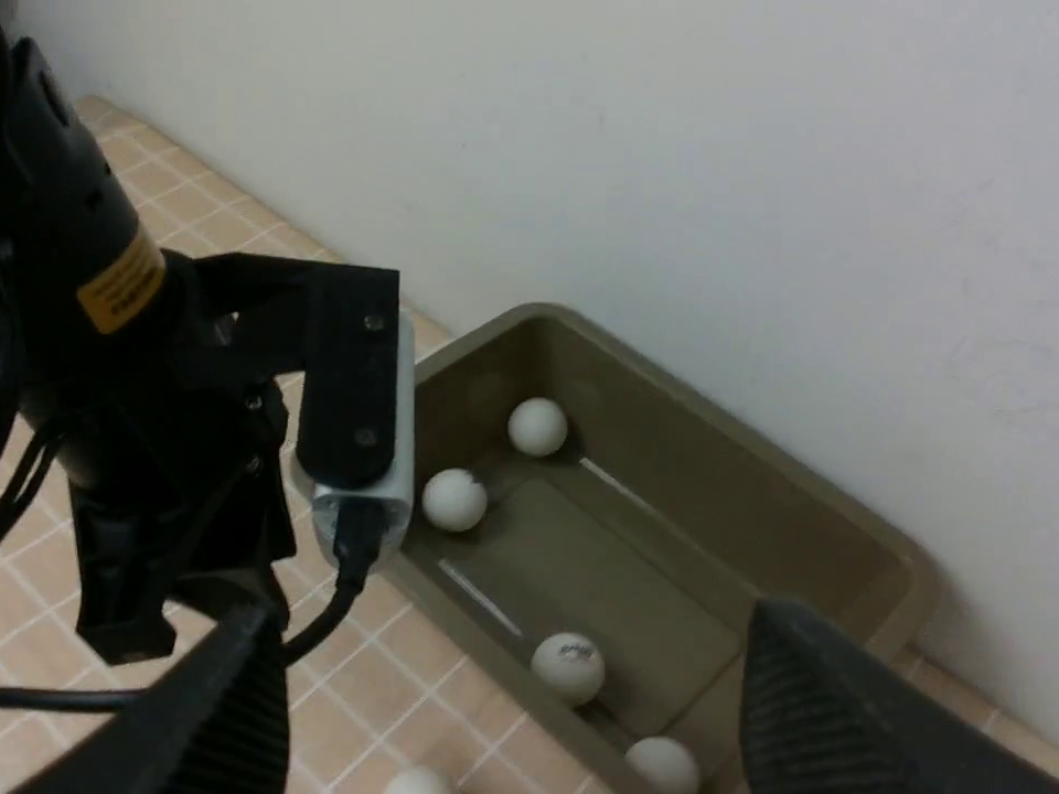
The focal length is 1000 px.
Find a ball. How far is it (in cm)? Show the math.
Location: (569, 665)
Endpoints: (544, 639), (598, 690)
Size in pixels = sqrt((598 - 544)^2 + (690 - 639)^2) = 74 px
Actual size: about 3.9 cm
Distance = focal length * actual size / size in pixels = 1000 * 3.9 / 74 = 52.7 cm
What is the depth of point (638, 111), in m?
0.535
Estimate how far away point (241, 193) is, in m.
0.862
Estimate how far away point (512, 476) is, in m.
0.673
